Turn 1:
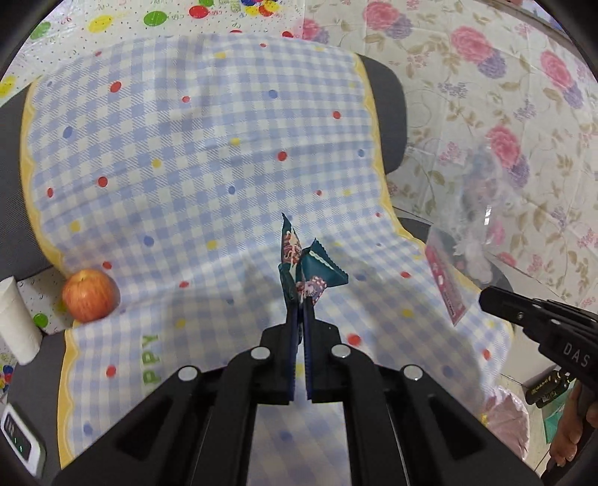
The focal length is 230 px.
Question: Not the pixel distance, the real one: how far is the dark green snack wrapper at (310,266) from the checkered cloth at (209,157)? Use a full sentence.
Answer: The vector from the dark green snack wrapper at (310,266) to the checkered cloth at (209,157) has a length of 8.5 inches.

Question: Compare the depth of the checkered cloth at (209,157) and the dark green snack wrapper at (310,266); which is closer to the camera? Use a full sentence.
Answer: Of the checkered cloth at (209,157) and the dark green snack wrapper at (310,266), the lower depth value goes to the dark green snack wrapper.

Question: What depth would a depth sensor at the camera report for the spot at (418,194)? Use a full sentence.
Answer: The spot at (418,194) is at a depth of 21.8 inches.

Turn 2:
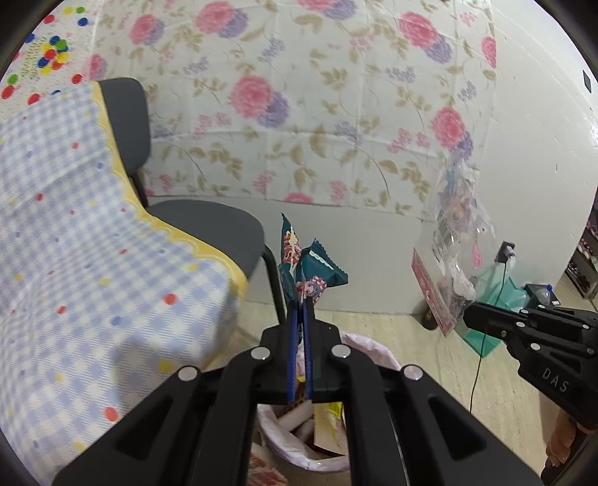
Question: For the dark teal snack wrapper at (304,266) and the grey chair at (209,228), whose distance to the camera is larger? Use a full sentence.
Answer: Of the dark teal snack wrapper at (304,266) and the grey chair at (209,228), the more remote from the camera is the grey chair.

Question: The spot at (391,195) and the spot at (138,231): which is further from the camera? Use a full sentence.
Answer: Of the spot at (391,195) and the spot at (138,231), the one with the larger depth is the spot at (391,195).

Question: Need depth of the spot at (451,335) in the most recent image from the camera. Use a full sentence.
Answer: The distance between the lens and the spot at (451,335) in the most recent image is 28.8 inches.

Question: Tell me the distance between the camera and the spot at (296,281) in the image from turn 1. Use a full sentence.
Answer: The range from the camera to the spot at (296,281) in the image from turn 1 is 4.8 inches.

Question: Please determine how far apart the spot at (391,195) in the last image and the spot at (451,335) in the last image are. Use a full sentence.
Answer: The actual distance between the spot at (391,195) in the last image and the spot at (451,335) in the last image is close to 24.6 inches.

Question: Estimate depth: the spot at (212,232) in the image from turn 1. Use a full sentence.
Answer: Relative to the camera, the spot at (212,232) in the image from turn 1 sits at a depth of 11.7 inches.

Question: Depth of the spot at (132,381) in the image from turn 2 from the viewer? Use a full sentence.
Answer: The distance between the camera and the spot at (132,381) in the image from turn 2 comes out to 5.9 inches.

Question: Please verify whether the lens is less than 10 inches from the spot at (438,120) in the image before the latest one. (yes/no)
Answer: no

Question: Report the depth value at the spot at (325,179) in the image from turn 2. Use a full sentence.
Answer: Looking through the camera, the spot at (325,179) in the image from turn 2 is about 21.9 inches away.

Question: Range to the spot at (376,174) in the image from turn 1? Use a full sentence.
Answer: In camera coordinates, the spot at (376,174) in the image from turn 1 has a depth of 16.0 inches.

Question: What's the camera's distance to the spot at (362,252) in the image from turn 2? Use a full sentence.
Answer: Relative to the camera, the spot at (362,252) in the image from turn 2 sits at a depth of 26.5 inches.

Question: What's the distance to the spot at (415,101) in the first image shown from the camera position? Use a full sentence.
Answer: The scene depth at the spot at (415,101) in the first image shown is 17.1 inches.

